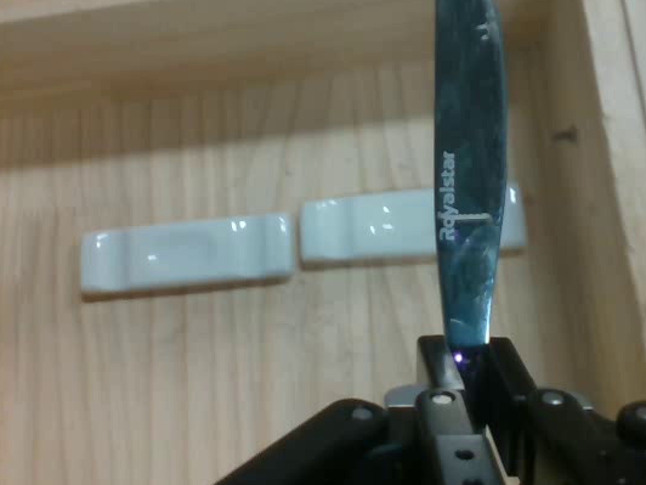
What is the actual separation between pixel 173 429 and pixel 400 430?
0.854 ft

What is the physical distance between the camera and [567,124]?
345 mm

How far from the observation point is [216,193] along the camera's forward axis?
403 mm

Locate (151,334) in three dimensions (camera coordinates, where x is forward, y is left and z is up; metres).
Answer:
(0.388, 0.090, -0.048)

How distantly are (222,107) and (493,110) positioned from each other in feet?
0.865

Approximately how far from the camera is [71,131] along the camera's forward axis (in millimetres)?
428

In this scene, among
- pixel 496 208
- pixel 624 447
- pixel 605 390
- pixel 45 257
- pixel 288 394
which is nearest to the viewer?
pixel 624 447

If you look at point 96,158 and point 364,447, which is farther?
point 96,158

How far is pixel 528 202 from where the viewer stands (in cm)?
37.2

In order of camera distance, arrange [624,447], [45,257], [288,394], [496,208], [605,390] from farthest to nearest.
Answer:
[45,257] > [288,394] > [605,390] > [496,208] > [624,447]

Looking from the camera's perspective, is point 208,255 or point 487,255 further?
point 208,255

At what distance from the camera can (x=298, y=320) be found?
377mm

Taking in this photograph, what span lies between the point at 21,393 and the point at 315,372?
156 millimetres

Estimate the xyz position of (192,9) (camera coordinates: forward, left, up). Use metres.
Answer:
(0.344, 0.060, 0.108)

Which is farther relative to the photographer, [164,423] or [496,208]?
[164,423]

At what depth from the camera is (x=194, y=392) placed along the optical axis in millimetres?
377

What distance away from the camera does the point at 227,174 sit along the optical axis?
0.405m

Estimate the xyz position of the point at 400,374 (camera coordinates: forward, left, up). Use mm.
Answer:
(362, -38, -66)

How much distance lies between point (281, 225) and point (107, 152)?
11.4cm

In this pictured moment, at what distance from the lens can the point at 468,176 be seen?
0.178 m

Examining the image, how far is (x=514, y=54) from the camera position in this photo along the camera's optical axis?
394 millimetres

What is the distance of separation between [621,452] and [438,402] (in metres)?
0.035

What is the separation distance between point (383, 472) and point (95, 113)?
34.9 cm
